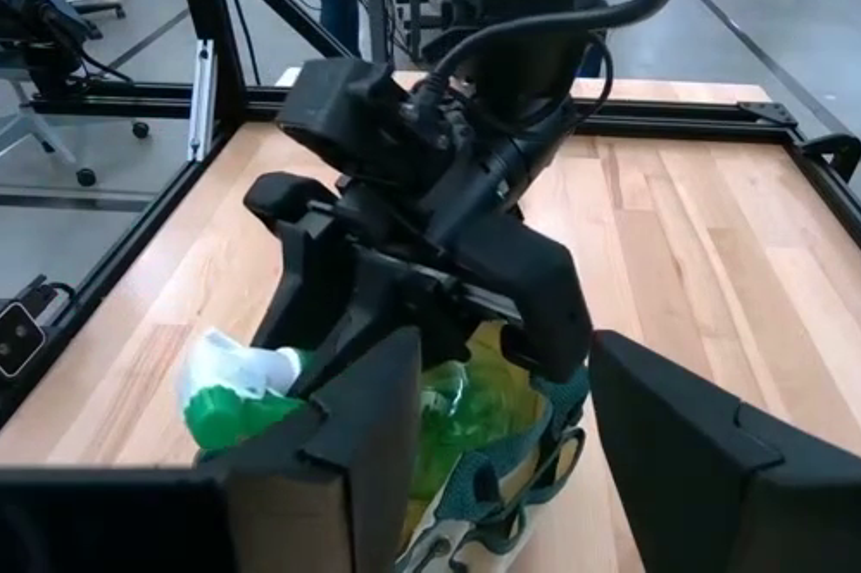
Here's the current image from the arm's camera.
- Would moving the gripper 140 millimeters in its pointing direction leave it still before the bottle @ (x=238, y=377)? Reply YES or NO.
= NO.
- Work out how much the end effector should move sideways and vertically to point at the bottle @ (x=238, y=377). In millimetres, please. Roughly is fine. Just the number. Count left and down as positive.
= +84, +45
